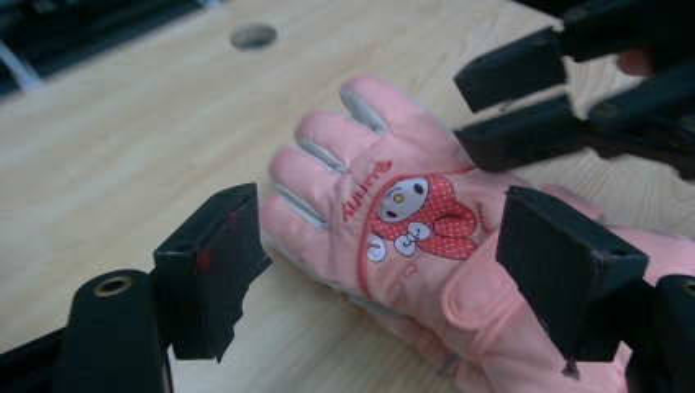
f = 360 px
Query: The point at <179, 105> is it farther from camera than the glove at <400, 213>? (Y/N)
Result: Y.
